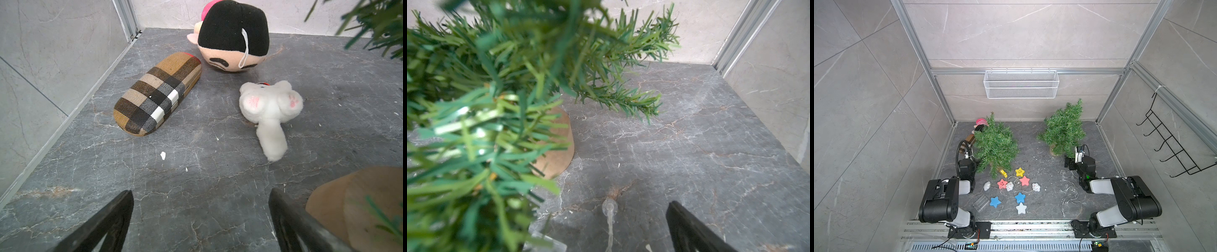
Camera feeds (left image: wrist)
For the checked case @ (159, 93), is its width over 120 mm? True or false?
False
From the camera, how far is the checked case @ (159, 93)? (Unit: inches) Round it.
Roughly 7 in.
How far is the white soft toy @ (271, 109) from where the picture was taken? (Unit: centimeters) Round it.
It's roughly 17 cm from the lens.
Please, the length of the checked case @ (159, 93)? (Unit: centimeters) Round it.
close to 15 cm
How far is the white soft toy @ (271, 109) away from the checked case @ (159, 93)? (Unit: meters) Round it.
About 0.14 m apart.
